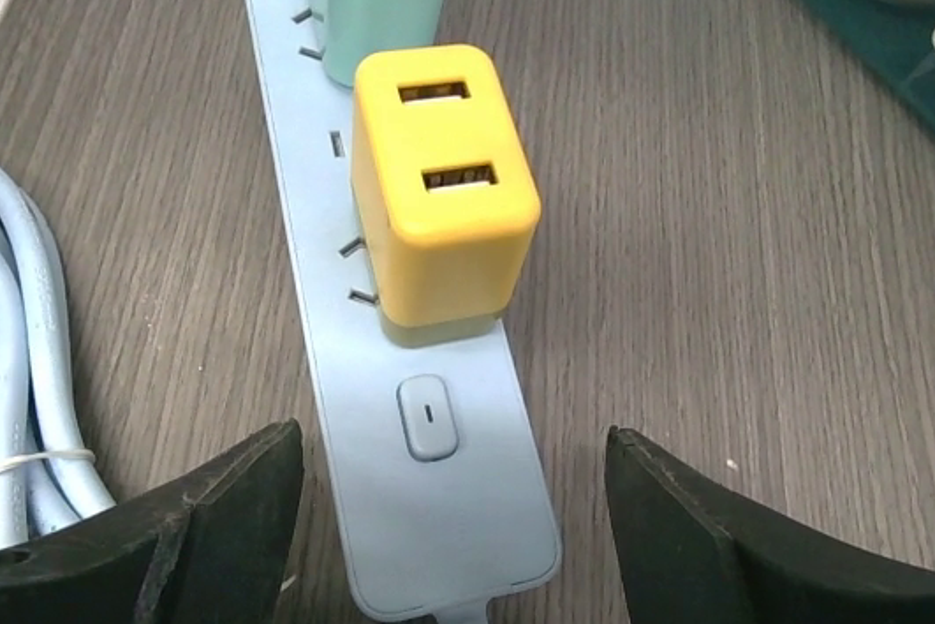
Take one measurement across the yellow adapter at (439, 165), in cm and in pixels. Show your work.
True size ≈ 5.3 cm
Endpoints: (414, 50), (476, 328)
Apparent size = sqrt((476 - 414)^2 + (328 - 50)^2) = 285 px
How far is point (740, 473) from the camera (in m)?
0.179
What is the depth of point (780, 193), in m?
0.213
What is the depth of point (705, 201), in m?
0.208
